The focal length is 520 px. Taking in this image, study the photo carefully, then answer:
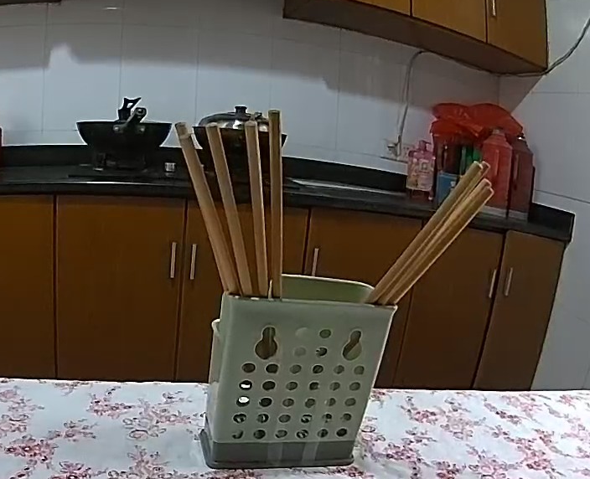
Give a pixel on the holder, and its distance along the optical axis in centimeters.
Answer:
(285,386), 37.5 centimeters

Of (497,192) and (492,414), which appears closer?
(492,414)

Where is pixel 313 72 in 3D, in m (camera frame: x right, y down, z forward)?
(0.108, -0.703, 2.115)

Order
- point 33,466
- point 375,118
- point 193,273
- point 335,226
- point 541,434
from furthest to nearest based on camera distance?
point 375,118 > point 335,226 > point 193,273 > point 541,434 > point 33,466

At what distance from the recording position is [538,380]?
6.676 feet

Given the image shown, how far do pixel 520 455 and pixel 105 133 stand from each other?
4.775ft

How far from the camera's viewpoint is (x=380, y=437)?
468 millimetres

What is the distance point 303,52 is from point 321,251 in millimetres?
938

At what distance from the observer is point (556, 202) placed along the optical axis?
6.739 ft

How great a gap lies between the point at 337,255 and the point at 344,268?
0.164 ft

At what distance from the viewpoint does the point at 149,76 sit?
1.909m

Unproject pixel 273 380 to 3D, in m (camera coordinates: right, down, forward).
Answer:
(-0.014, 0.103, 0.370)

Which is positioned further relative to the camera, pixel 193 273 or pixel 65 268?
pixel 193 273

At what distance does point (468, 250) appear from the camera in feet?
5.942

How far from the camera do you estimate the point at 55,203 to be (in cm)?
135.4

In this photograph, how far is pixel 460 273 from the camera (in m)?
1.816

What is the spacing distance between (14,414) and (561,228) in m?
2.147

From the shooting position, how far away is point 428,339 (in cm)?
182.6
